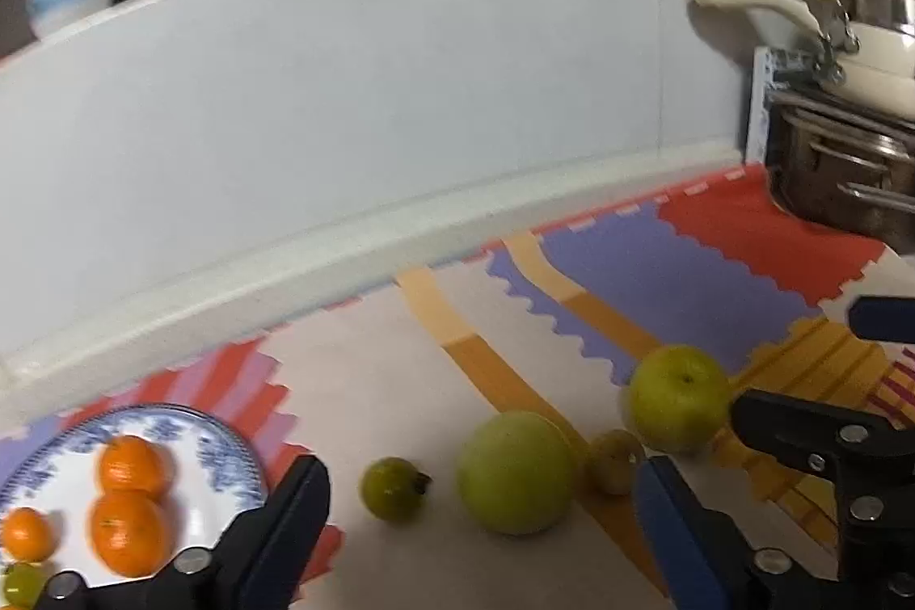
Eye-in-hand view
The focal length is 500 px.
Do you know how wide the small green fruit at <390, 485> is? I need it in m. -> 0.027 m.
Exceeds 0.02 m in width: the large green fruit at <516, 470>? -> Yes.
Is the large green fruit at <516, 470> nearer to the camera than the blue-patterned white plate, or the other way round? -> The large green fruit.
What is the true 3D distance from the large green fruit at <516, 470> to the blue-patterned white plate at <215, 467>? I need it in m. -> 0.154 m.
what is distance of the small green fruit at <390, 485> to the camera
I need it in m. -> 0.194 m.
